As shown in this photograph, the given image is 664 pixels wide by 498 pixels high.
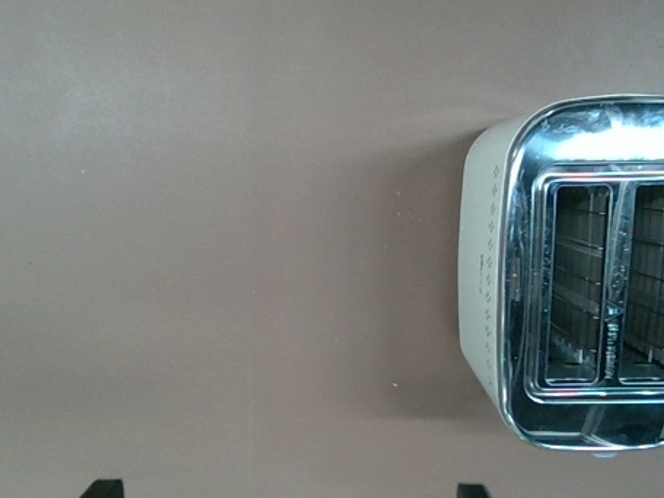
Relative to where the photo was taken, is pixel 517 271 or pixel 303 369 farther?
pixel 303 369

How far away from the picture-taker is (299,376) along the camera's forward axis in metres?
0.586

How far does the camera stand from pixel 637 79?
0.545 metres

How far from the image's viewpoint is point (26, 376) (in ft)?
1.946

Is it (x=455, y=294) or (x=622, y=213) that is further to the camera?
(x=455, y=294)

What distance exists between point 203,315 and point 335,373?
151mm

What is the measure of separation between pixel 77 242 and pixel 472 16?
445 millimetres

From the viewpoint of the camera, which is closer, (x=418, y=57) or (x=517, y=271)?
(x=517, y=271)

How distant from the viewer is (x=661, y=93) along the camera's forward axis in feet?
1.796

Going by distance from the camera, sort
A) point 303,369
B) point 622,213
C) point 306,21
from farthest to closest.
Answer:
point 303,369 > point 306,21 > point 622,213

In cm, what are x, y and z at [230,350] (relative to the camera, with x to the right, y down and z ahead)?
(-10.6, 10.6, 58.4)

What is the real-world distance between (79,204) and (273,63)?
9.41 inches

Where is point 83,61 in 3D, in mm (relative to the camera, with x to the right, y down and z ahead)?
(-240, -180, 555)

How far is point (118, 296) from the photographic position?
1.905 ft

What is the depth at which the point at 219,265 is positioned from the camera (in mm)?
575

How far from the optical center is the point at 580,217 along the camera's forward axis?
1.331 ft

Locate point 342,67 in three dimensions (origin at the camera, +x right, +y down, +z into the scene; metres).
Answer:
(0.010, -0.172, 0.550)

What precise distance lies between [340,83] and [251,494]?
44.2 centimetres

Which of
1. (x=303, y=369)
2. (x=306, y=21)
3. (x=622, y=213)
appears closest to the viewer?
(x=622, y=213)

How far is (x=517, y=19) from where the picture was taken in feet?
1.776

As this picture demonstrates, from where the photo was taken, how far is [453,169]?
1.833ft

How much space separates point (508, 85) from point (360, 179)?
0.167 metres

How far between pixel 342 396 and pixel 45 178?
1.231 ft
